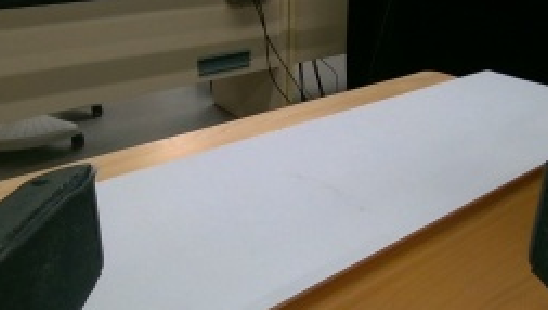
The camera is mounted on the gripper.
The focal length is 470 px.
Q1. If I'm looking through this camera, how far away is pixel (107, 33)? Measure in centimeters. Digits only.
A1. 134.7

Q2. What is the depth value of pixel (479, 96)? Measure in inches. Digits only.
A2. 24.3

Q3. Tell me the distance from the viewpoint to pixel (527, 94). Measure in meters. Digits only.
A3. 0.628

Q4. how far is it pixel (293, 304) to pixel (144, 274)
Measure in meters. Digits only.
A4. 0.104

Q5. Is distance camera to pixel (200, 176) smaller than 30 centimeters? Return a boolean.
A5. false

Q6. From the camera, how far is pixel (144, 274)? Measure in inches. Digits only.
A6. 12.0

